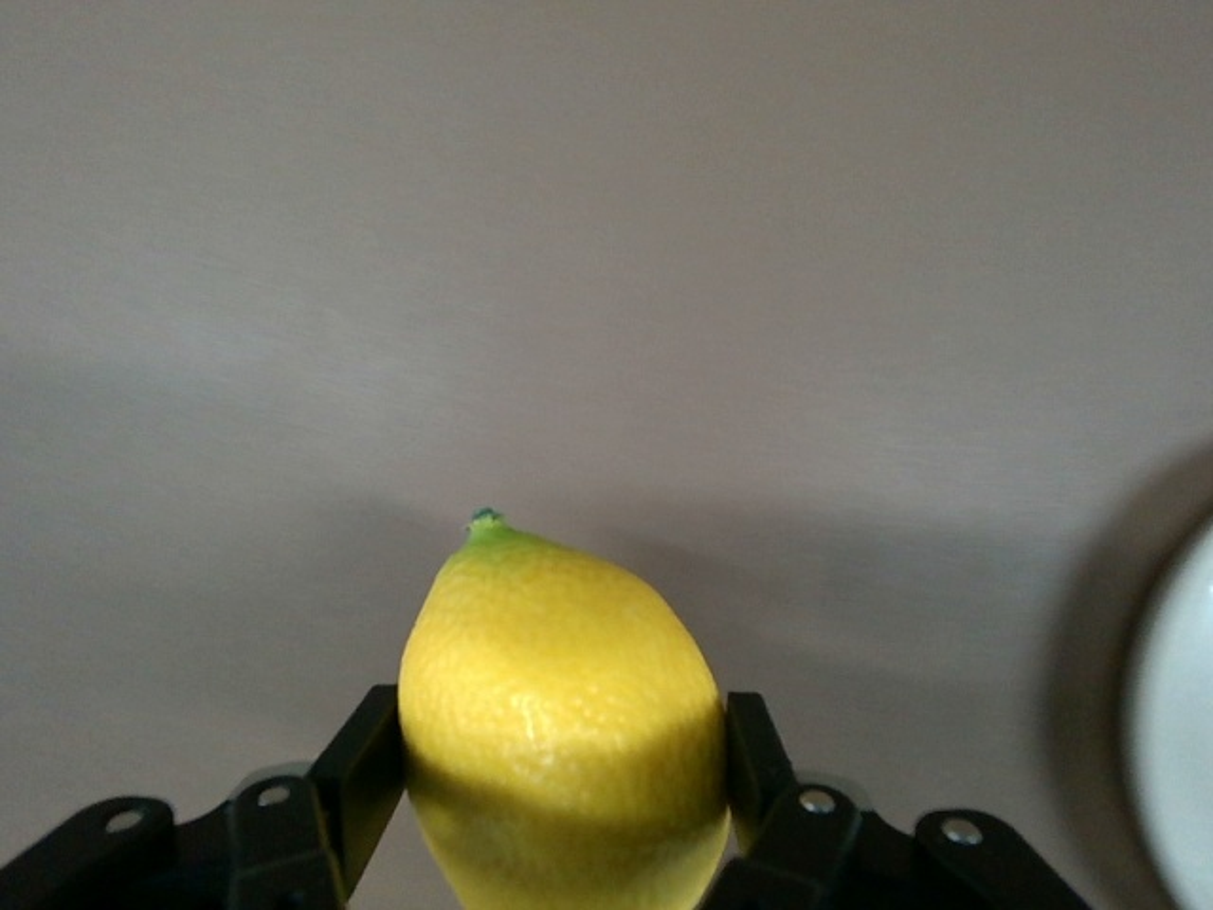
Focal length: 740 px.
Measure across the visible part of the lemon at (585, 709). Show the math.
Physical size ≈ 6.2 cm
Endpoints: (400, 709), (721, 709)
Apparent size = 721 - 400 = 321 px
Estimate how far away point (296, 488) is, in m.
0.235
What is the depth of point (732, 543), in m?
0.244
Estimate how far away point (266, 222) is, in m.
0.233
